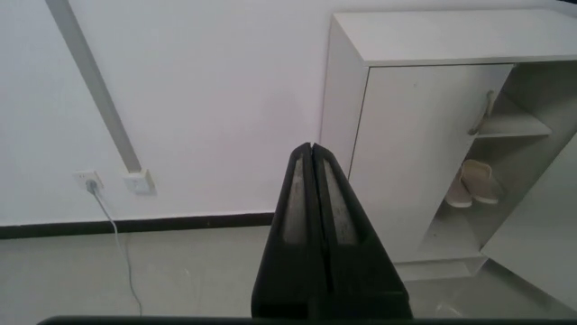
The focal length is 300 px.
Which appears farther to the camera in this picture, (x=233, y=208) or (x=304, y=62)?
(x=233, y=208)

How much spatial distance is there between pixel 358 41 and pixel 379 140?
7.24 inches

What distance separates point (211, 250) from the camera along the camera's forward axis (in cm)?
110.8

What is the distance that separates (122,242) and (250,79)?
32.57 inches

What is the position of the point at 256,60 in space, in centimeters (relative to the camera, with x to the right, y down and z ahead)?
(-7.9, -26.6, 75.3)

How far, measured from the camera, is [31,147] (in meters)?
0.88

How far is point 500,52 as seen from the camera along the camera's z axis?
494 millimetres

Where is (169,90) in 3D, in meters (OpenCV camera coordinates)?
(-0.314, -0.198, 0.785)

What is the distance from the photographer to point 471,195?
0.83m

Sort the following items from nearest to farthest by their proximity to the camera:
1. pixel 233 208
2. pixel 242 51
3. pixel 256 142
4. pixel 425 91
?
pixel 425 91 → pixel 242 51 → pixel 256 142 → pixel 233 208

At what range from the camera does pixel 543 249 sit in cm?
81.1

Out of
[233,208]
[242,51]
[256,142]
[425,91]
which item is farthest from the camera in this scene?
[233,208]

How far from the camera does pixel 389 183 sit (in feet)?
2.15

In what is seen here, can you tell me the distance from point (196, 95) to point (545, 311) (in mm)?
1285

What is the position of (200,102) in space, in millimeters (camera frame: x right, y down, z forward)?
(-240, -173, 814)

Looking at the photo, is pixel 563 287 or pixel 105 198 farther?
pixel 105 198

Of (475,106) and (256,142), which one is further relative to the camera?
(256,142)

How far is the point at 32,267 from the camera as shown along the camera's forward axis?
1061mm

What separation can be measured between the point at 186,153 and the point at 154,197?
0.806ft

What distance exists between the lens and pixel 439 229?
1020 millimetres

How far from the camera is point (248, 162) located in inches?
38.31

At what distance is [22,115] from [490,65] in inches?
43.80

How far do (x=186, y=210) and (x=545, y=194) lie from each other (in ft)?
3.61
